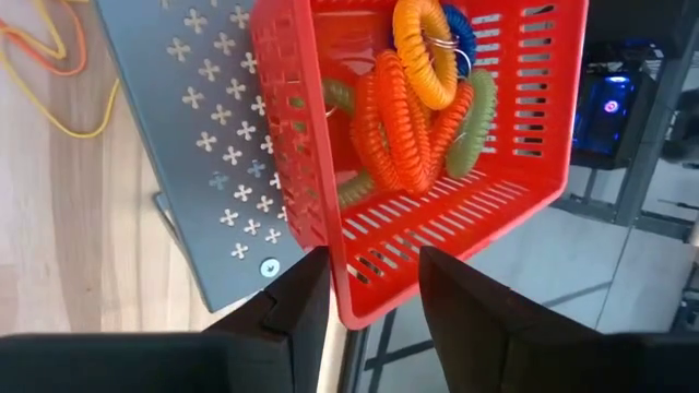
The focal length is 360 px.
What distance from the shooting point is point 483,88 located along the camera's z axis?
0.208m

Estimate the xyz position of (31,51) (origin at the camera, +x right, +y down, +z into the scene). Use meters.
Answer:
(-0.186, -0.087, 0.207)

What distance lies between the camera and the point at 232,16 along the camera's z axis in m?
0.128

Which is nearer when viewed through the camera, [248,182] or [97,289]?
[248,182]

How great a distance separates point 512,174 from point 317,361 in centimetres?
20.3

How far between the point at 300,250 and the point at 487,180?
0.138 m

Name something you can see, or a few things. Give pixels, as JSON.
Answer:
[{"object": "red mesh tray", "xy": [505, 183]}]

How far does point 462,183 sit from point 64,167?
0.854 feet

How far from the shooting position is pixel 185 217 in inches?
5.28

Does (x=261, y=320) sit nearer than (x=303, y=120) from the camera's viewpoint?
Yes

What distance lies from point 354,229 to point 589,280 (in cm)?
338.9

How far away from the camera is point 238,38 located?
0.428ft

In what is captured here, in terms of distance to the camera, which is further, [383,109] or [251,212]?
[383,109]

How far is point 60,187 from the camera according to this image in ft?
0.761

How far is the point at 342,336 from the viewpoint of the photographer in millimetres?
424

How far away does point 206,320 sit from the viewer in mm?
318

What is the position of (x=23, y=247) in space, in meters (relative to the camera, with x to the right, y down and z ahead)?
(-0.211, 0.032, 0.229)

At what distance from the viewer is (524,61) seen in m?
0.220
